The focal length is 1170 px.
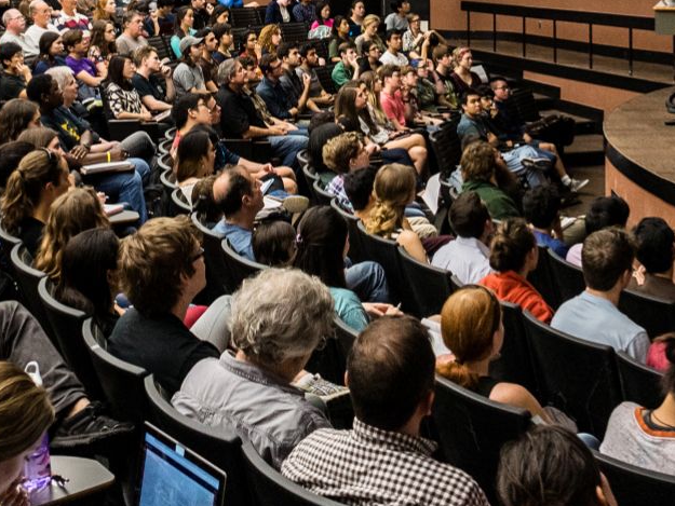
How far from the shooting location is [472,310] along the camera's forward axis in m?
2.97

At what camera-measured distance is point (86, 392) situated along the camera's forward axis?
3198 mm

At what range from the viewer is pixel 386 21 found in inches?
613

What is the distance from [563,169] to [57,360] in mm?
6866

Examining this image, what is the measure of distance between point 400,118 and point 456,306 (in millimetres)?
7046

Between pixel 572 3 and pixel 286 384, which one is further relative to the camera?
pixel 572 3

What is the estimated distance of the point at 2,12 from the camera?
11366mm

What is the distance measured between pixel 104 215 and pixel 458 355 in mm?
1376

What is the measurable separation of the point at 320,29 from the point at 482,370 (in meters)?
11.9

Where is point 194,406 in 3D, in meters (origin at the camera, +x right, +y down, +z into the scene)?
(-0.32, 0.34, 2.63)

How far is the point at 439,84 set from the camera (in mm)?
11203

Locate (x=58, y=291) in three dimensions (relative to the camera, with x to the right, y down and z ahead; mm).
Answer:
(-790, 110, 3272)

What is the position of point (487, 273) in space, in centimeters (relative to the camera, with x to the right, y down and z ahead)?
(53, 7, 426)

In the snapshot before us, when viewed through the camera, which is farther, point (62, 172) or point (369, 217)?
point (369, 217)

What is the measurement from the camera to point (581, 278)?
169 inches

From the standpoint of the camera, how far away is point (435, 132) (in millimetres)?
8916

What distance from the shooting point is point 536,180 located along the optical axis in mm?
8033

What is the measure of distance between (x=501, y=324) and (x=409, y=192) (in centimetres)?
178

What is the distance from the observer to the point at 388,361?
220cm

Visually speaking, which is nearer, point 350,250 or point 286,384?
point 286,384

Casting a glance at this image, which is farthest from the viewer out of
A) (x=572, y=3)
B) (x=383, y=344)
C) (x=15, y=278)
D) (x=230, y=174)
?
(x=572, y=3)

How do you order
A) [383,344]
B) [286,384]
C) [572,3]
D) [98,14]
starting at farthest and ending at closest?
[572,3] > [98,14] > [286,384] > [383,344]

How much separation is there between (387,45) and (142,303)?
10269 millimetres
